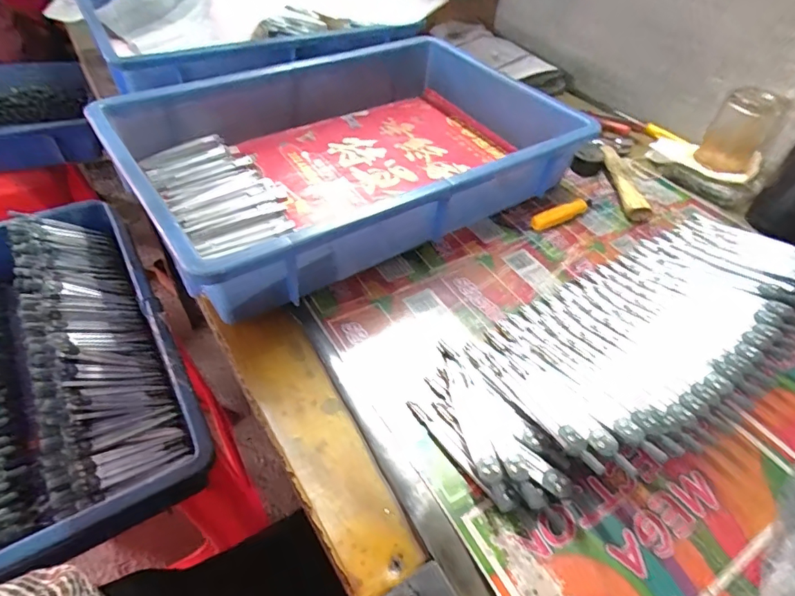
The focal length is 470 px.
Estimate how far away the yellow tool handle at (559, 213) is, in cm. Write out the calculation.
Opposite edges: (530, 226), (588, 203)
True size ≈ 6.6 cm
Size in pixels = sqrt((588 - 530)^2 + (226 - 203)^2) = 62 px
Depth = focal length * true size / size in pixels = 470 * 6.6 / 62 = 50.0 cm
